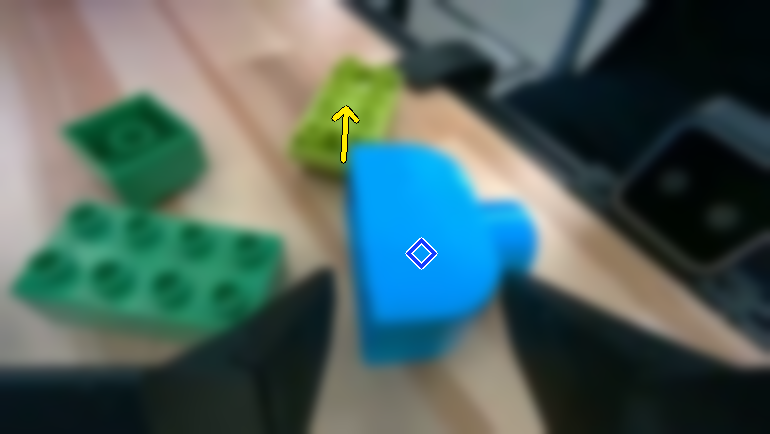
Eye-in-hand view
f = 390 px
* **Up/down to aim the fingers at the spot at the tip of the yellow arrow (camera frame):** Up
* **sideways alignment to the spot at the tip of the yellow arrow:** 3cm left
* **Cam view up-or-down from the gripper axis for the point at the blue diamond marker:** Up
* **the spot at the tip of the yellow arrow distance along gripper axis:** 7cm
